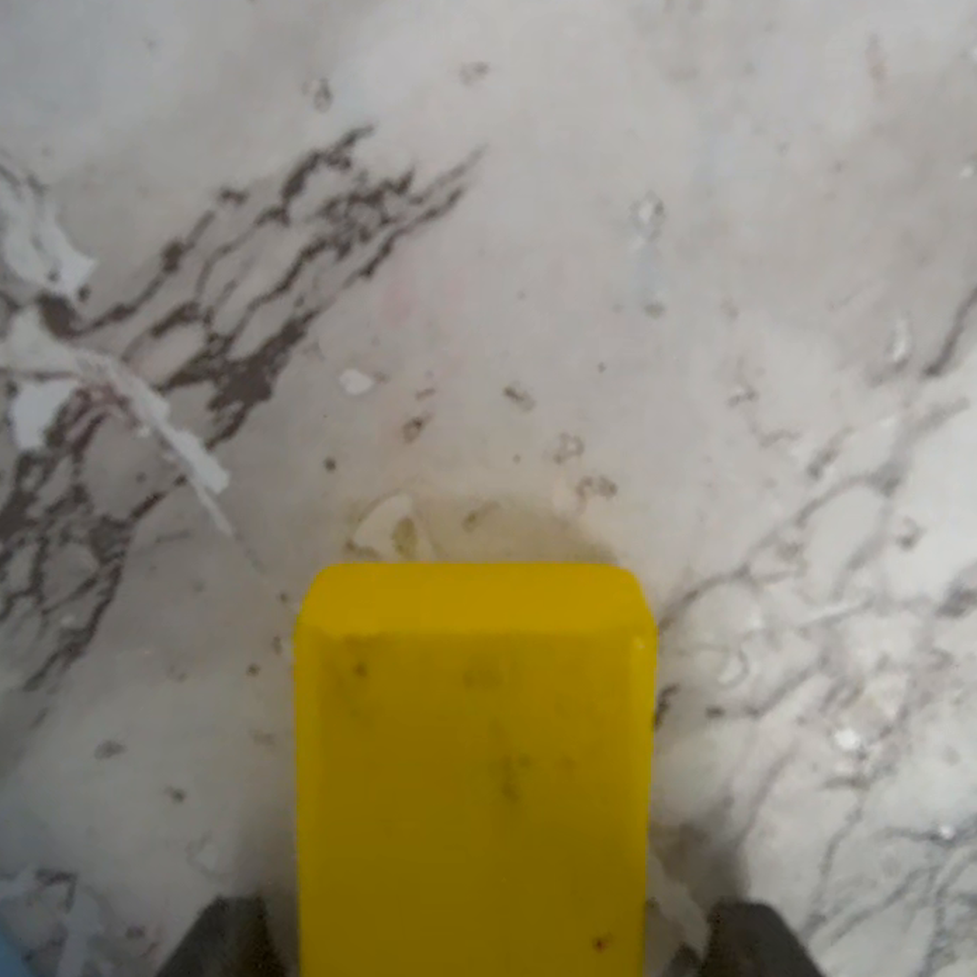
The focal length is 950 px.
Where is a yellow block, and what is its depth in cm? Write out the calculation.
Pixel: (470, 674)
Endpoints: (301, 898), (643, 898)
Size in the image = 643 - 301 = 342 px
True size ≈ 2.8 cm
Depth = focal length · true size / size in the image = 950 · 2.8 / 342 = 7.8 cm
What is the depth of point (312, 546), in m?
0.091
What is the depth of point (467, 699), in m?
0.074
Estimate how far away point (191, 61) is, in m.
0.083
